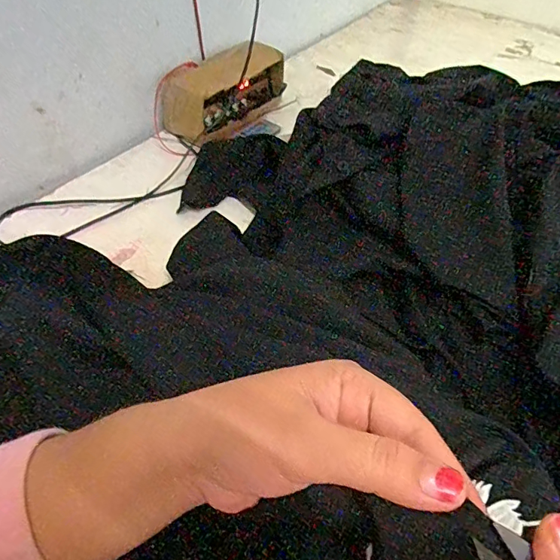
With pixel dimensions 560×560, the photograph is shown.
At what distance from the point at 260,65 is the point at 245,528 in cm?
55.4

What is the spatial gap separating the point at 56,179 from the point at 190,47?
0.828 feet

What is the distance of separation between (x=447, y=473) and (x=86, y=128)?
54.5cm

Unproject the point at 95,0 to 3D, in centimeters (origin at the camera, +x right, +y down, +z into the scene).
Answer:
(-19.6, -29.7, 48.2)

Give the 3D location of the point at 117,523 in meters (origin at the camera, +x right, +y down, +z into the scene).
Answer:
(-0.080, 0.120, 0.223)

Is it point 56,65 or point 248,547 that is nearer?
point 248,547

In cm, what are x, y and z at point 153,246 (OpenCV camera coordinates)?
(-13.7, -3.6, 49.2)

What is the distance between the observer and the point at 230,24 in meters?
0.654

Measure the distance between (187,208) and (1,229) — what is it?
19.9 cm

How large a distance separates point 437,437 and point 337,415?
0.038 metres

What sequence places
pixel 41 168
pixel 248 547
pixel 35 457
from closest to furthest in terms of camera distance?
pixel 35 457 → pixel 248 547 → pixel 41 168

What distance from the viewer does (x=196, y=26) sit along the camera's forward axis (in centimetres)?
60.4

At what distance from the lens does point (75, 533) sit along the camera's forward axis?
0.730ft

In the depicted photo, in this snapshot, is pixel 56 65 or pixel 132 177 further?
pixel 132 177

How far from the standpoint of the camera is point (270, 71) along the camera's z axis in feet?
2.123

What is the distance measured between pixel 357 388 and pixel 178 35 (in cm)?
56.6

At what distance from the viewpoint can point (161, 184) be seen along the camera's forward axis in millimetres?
543

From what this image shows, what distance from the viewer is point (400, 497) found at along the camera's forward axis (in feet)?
0.503

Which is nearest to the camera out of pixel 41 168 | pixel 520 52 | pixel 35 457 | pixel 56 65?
pixel 35 457

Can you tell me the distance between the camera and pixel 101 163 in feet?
1.910

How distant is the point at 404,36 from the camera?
0.908 metres

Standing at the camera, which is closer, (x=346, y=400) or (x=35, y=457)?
(x=346, y=400)

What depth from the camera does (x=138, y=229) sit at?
0.504m
